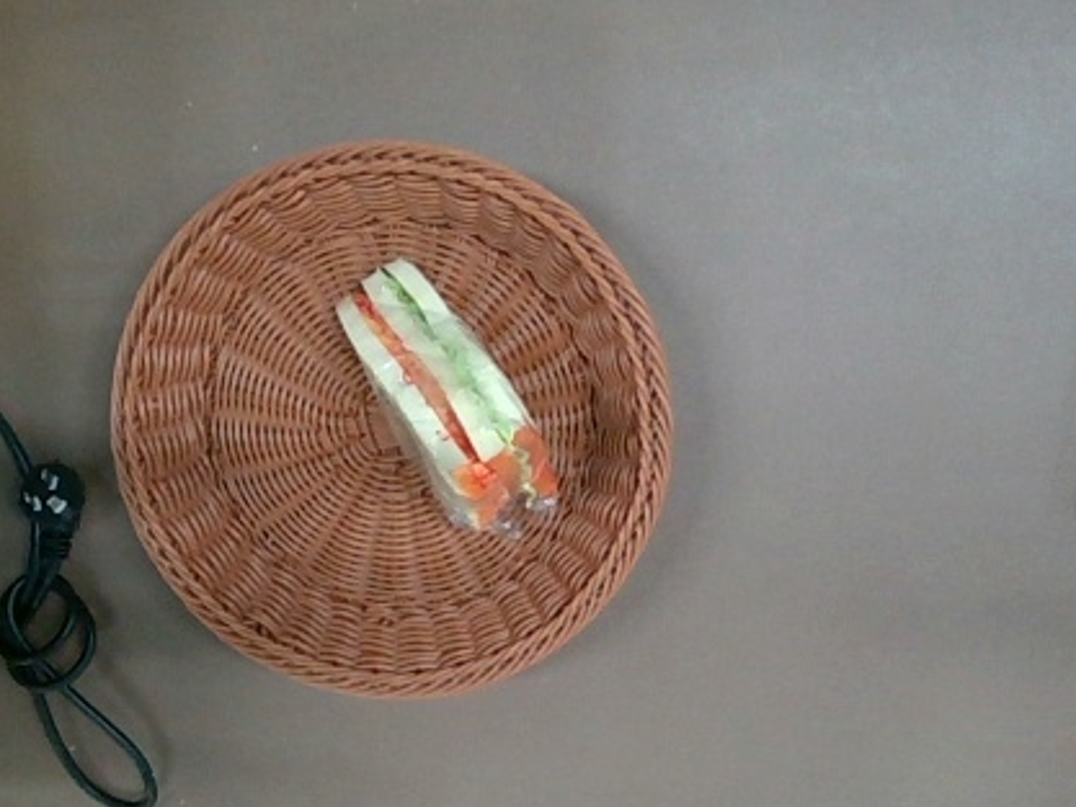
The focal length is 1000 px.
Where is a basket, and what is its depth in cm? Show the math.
Location: (241, 516)
Edge pixels: (112, 420), (672, 420)
Apparent size = 672 - 112 = 560 px
Actual size ≈ 29.3 cm
Depth = focal length × actual size / apparent size = 1000 × 29.3 / 560 = 52.3 cm
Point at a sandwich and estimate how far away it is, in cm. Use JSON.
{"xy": [447, 393], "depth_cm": 46.2}
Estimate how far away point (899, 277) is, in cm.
53.8
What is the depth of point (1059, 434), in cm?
54.9
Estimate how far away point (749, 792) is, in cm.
60.9
